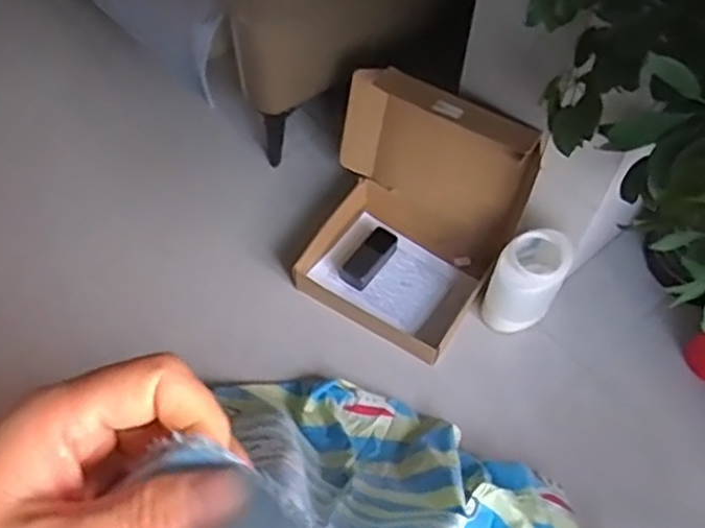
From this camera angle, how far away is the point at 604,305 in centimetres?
140.1

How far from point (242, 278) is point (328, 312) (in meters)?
0.189

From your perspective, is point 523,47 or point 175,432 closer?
point 175,432

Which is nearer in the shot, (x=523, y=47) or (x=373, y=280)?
(x=523, y=47)

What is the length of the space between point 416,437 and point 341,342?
0.252 metres

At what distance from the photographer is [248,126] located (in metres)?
1.612

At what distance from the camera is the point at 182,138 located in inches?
64.66

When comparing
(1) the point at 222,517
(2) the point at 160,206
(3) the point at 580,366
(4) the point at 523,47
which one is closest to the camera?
(1) the point at 222,517

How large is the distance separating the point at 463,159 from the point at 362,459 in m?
0.557

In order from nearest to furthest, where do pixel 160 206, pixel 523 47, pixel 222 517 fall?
pixel 222 517 < pixel 523 47 < pixel 160 206

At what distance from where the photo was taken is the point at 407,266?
1.457 meters

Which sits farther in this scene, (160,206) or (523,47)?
(160,206)

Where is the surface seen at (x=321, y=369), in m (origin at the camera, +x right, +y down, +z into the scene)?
(-0.057, 0.194, 1.357)

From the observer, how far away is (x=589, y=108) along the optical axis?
3.259ft

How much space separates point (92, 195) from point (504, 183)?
89.5 cm

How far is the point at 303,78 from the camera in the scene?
1.427m

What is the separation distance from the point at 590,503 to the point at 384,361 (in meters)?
0.438

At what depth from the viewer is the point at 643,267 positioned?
4.725ft

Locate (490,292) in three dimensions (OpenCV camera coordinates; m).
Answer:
(0.256, 0.053, 1.363)

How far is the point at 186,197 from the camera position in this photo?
1595 mm

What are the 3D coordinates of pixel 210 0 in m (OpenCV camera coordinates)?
(-0.250, -0.465, 1.318)

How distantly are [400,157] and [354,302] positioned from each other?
0.296 metres

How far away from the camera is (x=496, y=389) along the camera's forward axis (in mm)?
1360
